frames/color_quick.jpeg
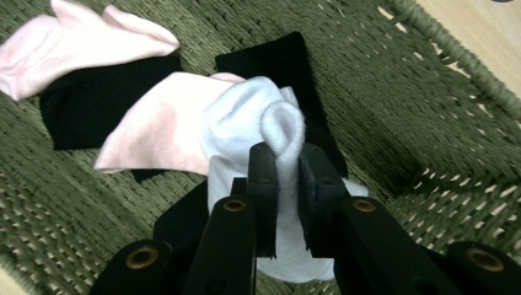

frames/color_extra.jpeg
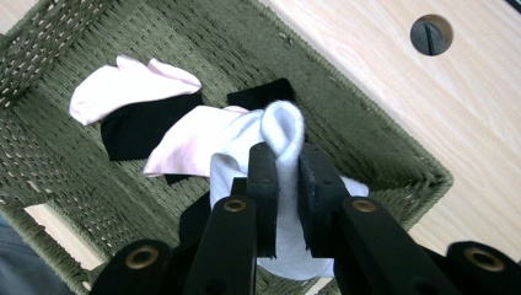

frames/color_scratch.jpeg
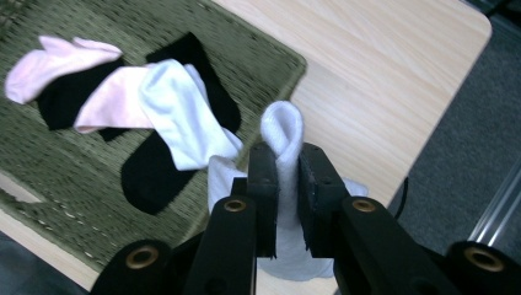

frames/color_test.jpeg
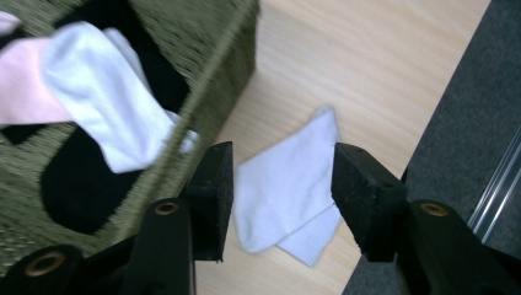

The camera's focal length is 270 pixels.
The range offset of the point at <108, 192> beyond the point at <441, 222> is 195 mm.
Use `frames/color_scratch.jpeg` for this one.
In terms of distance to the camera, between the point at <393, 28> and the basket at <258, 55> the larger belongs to the point at <393, 28>.
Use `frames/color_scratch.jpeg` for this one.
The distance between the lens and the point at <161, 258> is 56 mm.
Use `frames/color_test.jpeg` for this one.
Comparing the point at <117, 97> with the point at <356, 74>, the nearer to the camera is the point at <117, 97>.
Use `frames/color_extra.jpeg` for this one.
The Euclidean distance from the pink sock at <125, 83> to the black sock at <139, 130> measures 56 mm.
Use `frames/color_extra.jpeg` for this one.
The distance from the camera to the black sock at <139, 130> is 306 mm.
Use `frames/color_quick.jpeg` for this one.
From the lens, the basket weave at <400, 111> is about 183 mm away.
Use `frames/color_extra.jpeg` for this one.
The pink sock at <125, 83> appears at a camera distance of 301 mm.
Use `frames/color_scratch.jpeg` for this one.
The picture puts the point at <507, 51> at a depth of 1039 mm.
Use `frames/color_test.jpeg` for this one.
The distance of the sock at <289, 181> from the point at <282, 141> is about 42 mm.
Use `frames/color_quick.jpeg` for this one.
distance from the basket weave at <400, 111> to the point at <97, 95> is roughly 232 mm
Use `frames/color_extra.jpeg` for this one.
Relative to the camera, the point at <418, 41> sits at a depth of 315 mm.
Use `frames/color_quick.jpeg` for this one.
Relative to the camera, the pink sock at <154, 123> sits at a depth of 203 mm.
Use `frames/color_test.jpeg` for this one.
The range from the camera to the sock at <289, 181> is 270 mm.
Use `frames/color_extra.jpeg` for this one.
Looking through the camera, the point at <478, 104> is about 309 mm away.
